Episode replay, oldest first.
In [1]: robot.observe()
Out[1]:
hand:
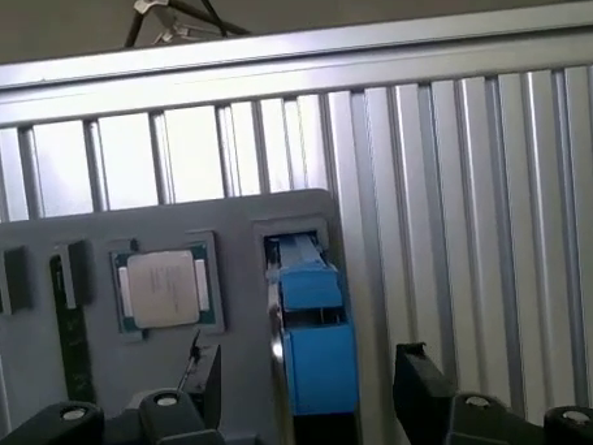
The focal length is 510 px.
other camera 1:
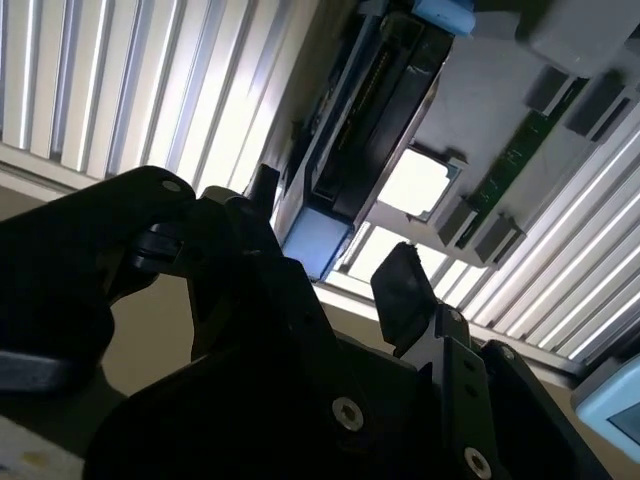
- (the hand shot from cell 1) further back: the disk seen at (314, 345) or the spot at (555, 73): spot at (555, 73)
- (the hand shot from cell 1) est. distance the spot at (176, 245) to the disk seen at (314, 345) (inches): 6.3
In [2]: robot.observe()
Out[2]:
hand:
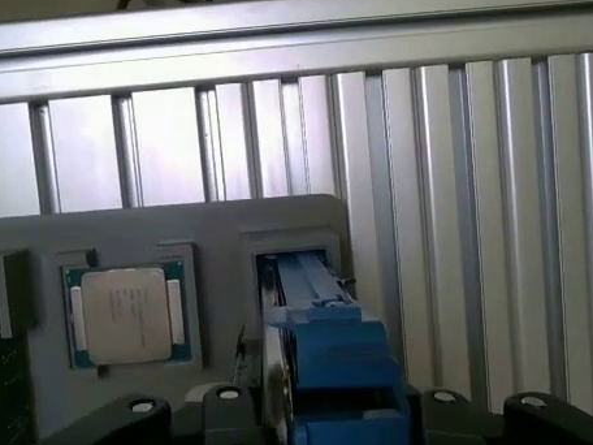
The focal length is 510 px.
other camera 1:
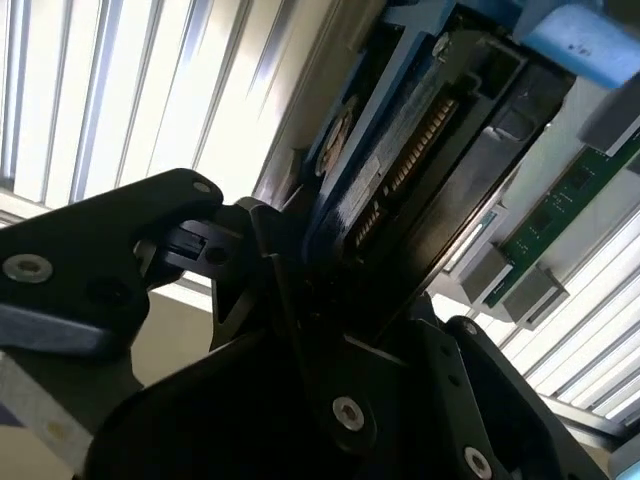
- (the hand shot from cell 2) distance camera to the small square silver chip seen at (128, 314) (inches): 8.7
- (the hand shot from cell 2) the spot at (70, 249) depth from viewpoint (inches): 9.0
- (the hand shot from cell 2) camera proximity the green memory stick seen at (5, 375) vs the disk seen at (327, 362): disk
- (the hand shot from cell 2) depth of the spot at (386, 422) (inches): 3.7
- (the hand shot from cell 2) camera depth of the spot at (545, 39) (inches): 9.6
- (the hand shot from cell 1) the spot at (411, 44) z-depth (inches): 11.8
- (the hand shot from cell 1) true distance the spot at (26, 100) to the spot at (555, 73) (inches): 12.4
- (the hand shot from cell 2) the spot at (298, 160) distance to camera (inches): 9.5
